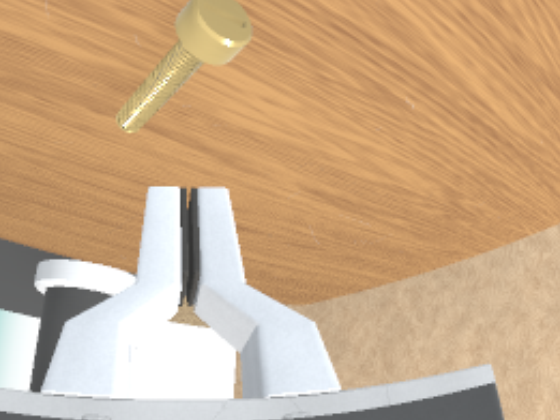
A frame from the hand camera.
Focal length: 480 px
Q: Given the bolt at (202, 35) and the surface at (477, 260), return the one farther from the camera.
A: surface at (477, 260)
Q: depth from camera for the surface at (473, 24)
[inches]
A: 5.3
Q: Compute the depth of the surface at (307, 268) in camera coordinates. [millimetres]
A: 365
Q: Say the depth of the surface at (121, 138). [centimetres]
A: 18.4
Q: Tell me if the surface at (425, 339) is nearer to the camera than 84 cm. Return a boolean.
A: True
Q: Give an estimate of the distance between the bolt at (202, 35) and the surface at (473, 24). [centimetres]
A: 8.5
